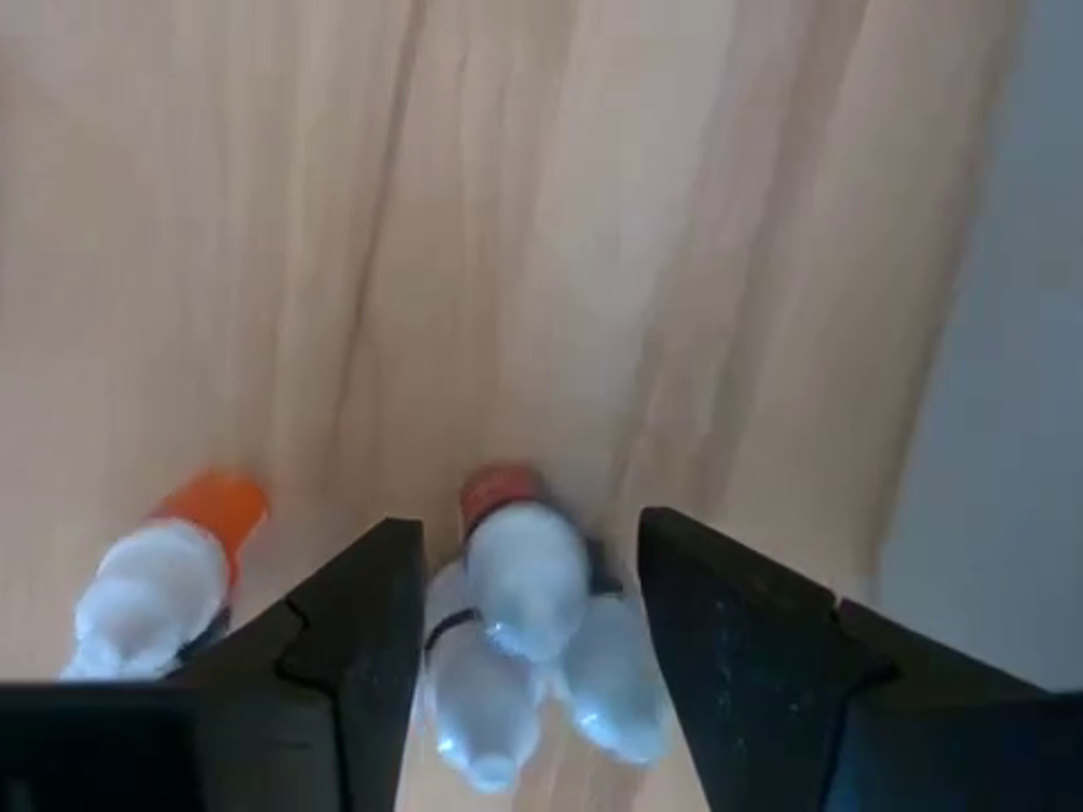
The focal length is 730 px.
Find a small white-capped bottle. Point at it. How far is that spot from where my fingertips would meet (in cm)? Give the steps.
Where the fingertips would meet: pixel (535, 534), depth ≈ 10.9 cm
Small white-capped bottle: pixel (529, 567), depth ≈ 10.7 cm
Ahead = object depth - fingertip depth = 10.7 - 10.9 = -0.2 cm
Right of the fingertips ≈ -0.1 cm
Down from the fingertips ≈ 0.4 cm
Distance = √(ahead² + right² + down²) = √((-0.2)² + (-0.1)² + 0.4²) = 0.5 cm
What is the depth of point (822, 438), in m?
0.14
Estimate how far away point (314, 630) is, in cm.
6.8
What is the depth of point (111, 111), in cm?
11.9
